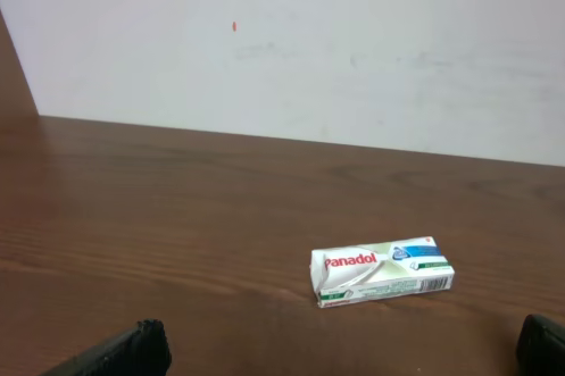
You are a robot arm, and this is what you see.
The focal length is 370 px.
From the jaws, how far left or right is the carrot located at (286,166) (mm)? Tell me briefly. I don't see a carrot.
